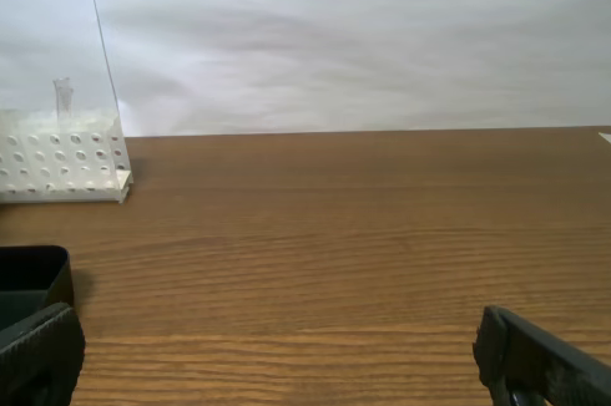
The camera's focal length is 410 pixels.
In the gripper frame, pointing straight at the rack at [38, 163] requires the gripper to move down.
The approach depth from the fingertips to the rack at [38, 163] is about 33.7 cm.
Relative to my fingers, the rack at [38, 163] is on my left.
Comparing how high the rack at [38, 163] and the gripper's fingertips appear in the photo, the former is higher.
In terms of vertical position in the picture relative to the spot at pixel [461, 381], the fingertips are further up.
